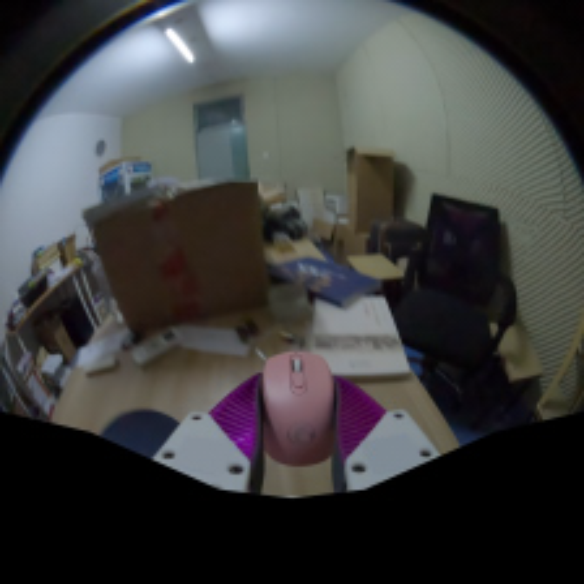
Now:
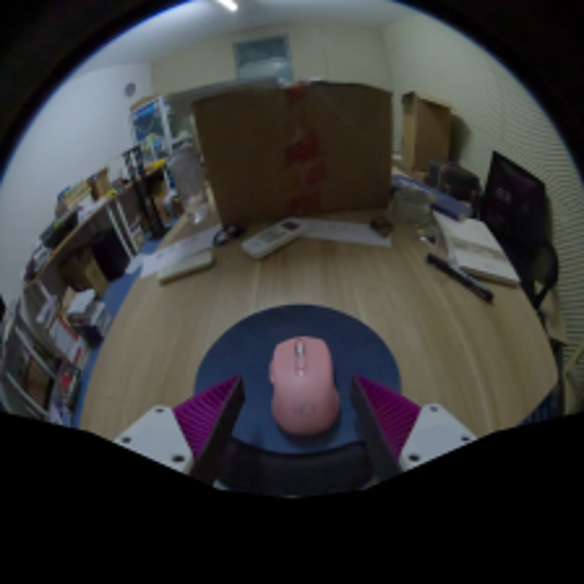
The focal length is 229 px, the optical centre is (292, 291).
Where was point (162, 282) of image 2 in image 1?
[87, 375]
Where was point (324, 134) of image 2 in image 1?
[189, 247]
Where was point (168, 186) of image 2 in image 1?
hidden
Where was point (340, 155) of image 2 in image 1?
[207, 264]
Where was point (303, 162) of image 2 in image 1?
[176, 276]
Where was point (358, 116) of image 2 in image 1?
[218, 221]
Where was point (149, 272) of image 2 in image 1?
[81, 363]
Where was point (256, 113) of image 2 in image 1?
[133, 235]
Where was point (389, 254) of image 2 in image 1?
[240, 363]
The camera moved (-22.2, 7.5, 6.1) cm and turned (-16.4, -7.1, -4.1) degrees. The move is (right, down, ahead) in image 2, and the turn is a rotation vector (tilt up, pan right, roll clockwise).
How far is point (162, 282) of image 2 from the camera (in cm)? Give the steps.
Match in image 1: (87, 375)
Lens distortion: too large to triangulate
Estimated depth ≈ 38.8 cm
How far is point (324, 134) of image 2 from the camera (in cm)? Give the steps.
Match in image 1: (189, 247)
Lens distortion: too large to triangulate
Estimated depth ≈ 37.1 cm
